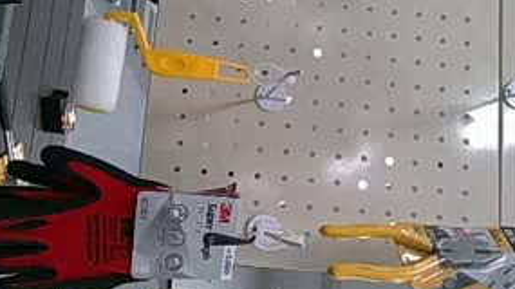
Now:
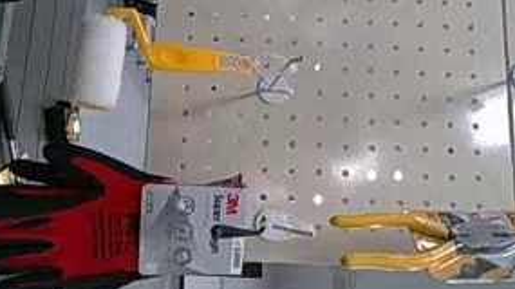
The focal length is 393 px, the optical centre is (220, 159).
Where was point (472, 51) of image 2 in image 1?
[467, 67]
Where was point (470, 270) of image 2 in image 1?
[451, 284]
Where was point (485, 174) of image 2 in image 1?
[472, 189]
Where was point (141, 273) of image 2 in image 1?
[134, 276]
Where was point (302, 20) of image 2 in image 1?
[302, 28]
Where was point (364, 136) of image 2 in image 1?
[357, 146]
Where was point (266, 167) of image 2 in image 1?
[259, 173]
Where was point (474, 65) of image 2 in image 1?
[468, 81]
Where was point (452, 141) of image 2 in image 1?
[442, 156]
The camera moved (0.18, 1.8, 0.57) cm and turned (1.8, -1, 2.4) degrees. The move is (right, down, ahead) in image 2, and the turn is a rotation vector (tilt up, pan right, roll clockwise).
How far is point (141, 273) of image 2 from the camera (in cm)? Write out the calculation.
Same point in image 1: (134, 276)
Lens distortion: small
Without the rotation = (134, 276) rotated by (-1.8, 1, -2.4) degrees = (146, 293)
Shift in y = 293 - 273 = 20 px
Pixels from centre = 293 - 159 = 134 px
Depth = (focal length * move down - pixels from centre * move ahead) / shift = (393 * 1.8 - 134 * 0.57) / 20 = (707.4 - 76.38) / 20 = 631.02 / 20 = 31.6 cm
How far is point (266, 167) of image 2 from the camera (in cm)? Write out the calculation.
Same point in image 1: (259, 173)
Lens distortion: small
Without the rotation = (259, 173) rotated by (-1.8, 1, -2.4) degrees = (267, 184)
Shift in y = 184 - 167 = 17 px
Pixels from centre = 184 - 159 = 25 px
Depth = (focal length * move down - pixels from centre * move ahead) / shift = (393 * 1.8 - 25 * 0.57) / 17 = (707.4 - 14.25) / 17 = 693.15 / 17 = 40.8 cm
